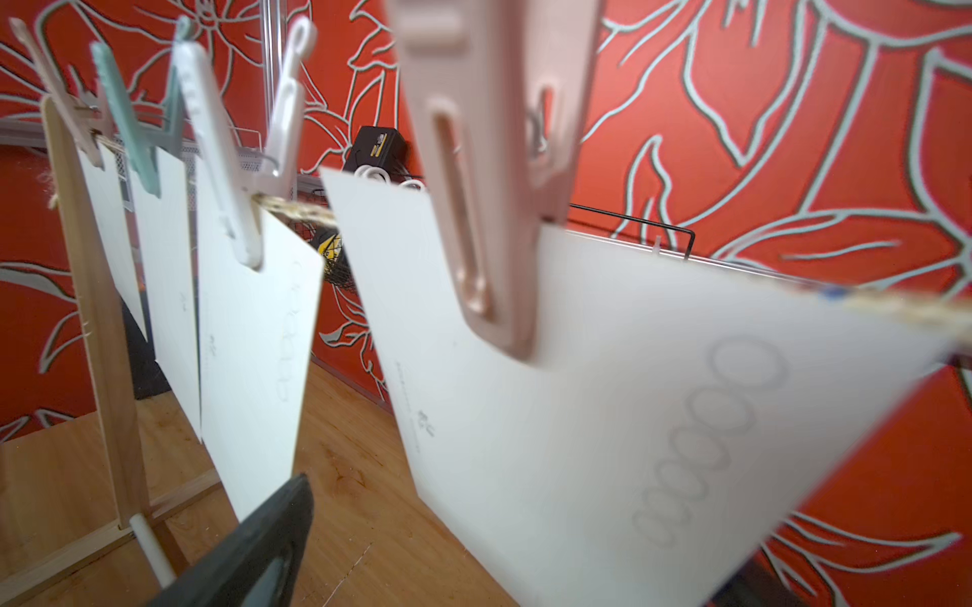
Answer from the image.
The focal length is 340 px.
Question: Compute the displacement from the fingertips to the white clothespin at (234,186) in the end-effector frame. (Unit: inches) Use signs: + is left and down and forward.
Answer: (+2.9, -2.7, +1.6)

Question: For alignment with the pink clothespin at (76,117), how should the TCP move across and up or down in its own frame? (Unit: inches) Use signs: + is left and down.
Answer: (+10.5, -3.4)

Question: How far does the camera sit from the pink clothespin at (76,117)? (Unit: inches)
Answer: 8.8

